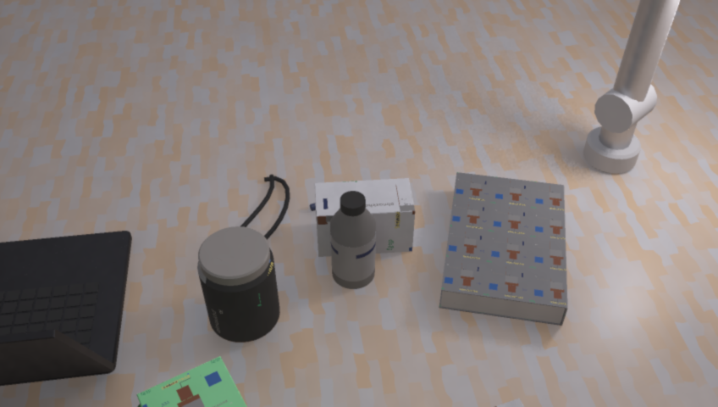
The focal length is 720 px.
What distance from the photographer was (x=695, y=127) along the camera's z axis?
1.150m

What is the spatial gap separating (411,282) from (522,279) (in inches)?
5.49

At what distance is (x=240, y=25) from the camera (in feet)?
4.523

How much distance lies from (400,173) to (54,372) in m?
0.537

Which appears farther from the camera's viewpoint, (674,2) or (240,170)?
(240,170)

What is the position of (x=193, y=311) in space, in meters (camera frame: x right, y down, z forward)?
(-0.203, 0.132, 0.886)

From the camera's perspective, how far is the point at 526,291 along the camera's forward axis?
2.838 feet

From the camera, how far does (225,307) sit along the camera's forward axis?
2.631ft

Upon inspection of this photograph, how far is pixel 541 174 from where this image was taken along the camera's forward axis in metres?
1.069

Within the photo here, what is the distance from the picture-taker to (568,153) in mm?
1105

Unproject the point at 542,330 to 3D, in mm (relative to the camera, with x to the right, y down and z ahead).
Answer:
(220, 152, 866)

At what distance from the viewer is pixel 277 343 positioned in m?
0.852

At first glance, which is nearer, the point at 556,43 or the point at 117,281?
the point at 117,281

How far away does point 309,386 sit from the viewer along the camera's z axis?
81.1 centimetres

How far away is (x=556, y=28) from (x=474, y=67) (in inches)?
8.53

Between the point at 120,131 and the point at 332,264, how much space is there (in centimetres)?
45.8

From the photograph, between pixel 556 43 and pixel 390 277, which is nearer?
pixel 390 277
